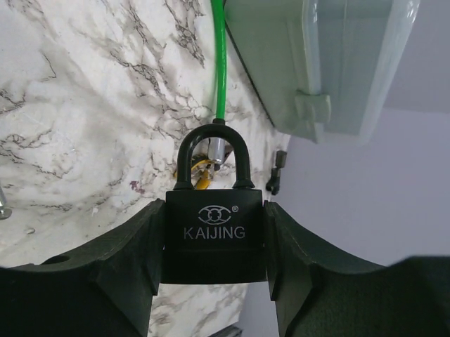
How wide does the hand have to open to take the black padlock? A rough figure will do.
2 inches.

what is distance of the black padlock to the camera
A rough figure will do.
5 inches.

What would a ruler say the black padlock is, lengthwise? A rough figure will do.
3 inches.

